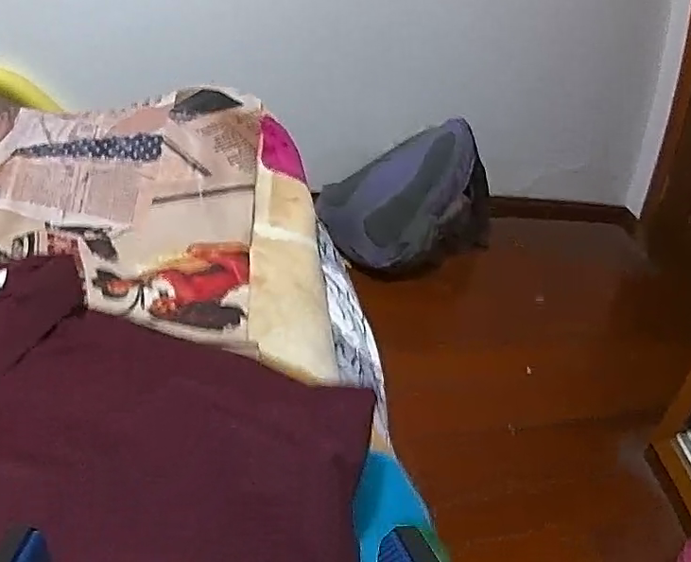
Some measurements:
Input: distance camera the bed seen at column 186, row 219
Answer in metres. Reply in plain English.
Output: From the lens, the bed seen at column 186, row 219 is about 0.682 metres away.
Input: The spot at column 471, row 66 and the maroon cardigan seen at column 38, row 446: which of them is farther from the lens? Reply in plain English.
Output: Between the spot at column 471, row 66 and the maroon cardigan seen at column 38, row 446, the one lying at greater depth is the spot at column 471, row 66.
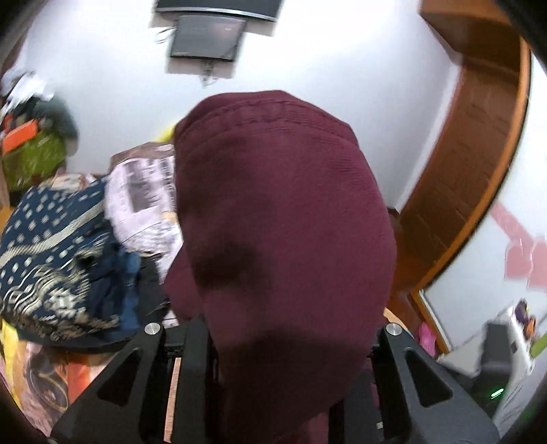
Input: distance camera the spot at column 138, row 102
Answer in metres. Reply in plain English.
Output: From the lens, the spot at column 138, row 102 is about 0.902 metres away.
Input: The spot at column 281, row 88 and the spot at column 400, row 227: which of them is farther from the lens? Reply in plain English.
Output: Between the spot at column 281, row 88 and the spot at column 400, row 227, the one lying at greater depth is the spot at column 400, row 227.
